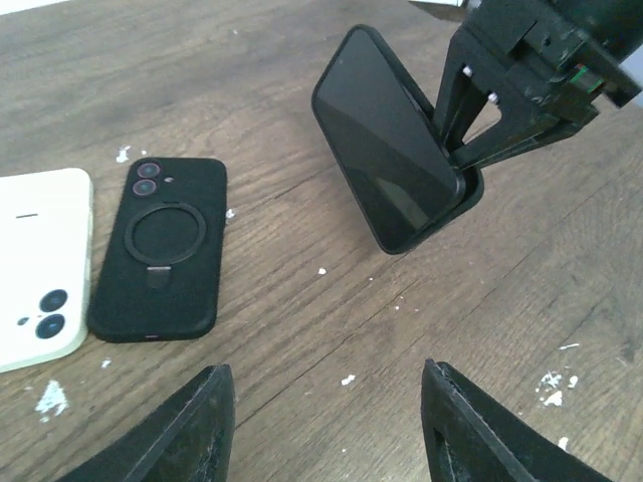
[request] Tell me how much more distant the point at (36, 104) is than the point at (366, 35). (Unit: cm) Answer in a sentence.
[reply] The depth gap between the point at (366, 35) and the farther point at (36, 104) is 10.2 centimetres.
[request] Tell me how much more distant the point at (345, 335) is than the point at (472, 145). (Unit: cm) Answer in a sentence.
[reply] The depth gap between the point at (472, 145) and the farther point at (345, 335) is 5.0 centimetres.
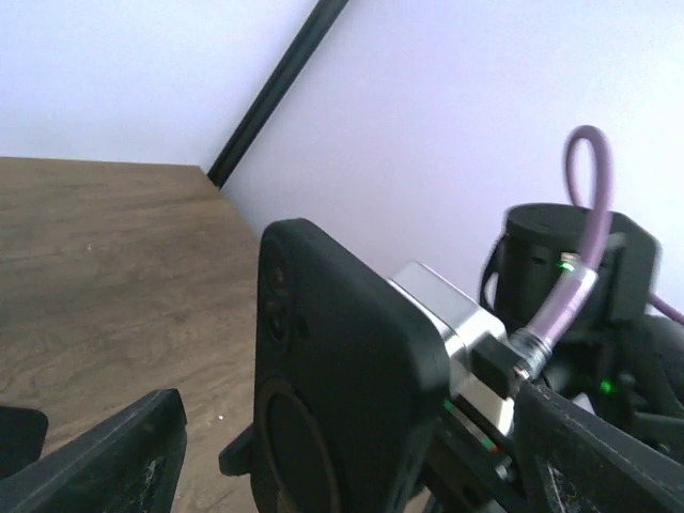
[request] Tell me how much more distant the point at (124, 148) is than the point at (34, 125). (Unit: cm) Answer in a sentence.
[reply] The depth gap between the point at (34, 125) and the farther point at (124, 148) is 12.9 centimetres.
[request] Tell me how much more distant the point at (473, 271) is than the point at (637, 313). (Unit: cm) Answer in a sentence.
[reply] The depth gap between the point at (637, 313) and the farther point at (473, 271) is 45.0 centimetres.
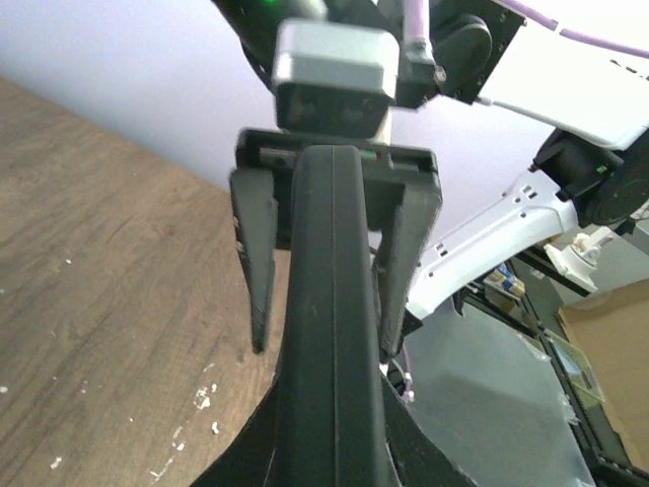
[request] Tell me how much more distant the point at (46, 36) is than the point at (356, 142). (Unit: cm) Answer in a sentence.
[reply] The depth gap between the point at (356, 142) and the farther point at (46, 36) is 44.6 centimetres.
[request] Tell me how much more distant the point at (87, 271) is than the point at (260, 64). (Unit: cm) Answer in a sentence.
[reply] The depth gap between the point at (260, 64) and the farther point at (87, 271) is 20.6 centimetres.
